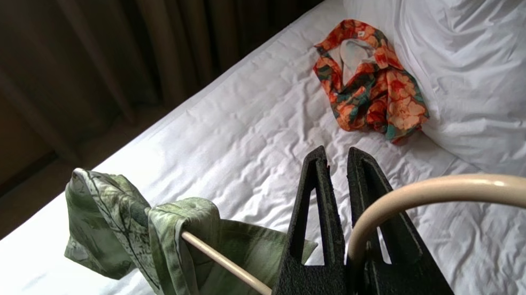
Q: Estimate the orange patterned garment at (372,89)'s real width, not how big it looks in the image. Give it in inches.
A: about 8.8 in
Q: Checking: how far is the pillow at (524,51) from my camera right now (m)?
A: about 0.774 m
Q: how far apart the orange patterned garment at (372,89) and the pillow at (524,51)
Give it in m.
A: about 0.355 m
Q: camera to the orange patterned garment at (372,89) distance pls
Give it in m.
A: about 0.908 m
